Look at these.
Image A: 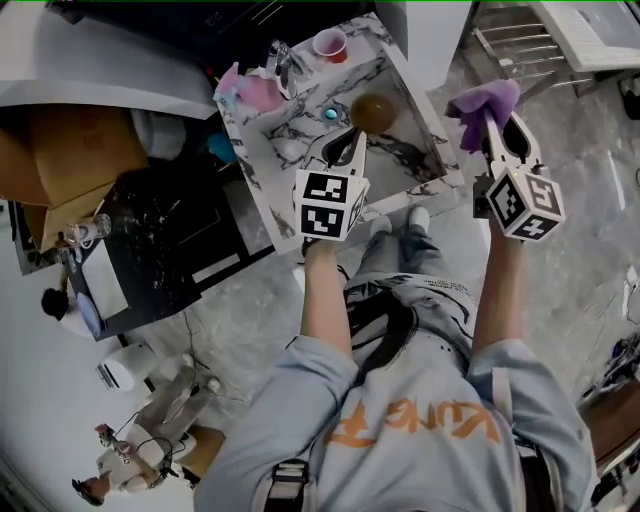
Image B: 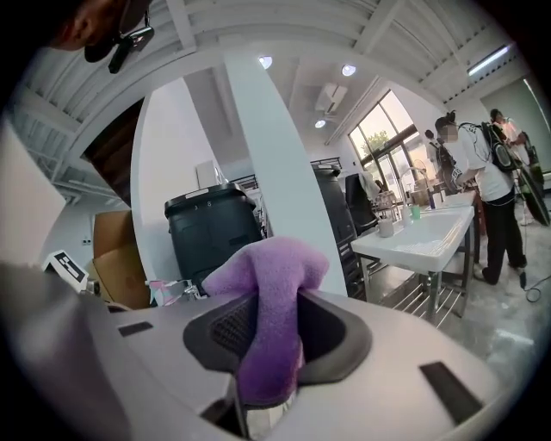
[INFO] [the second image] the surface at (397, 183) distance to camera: 3.563 m
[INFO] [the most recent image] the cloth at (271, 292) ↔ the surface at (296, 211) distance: 0.369 m
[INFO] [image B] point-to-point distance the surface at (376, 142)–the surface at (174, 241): 6.110 m
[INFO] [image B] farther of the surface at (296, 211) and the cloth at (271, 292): the surface at (296, 211)
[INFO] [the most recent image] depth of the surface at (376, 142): 3.682 m
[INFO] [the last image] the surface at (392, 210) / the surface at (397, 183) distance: 2.665 m
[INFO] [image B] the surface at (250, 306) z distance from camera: 0.084 m
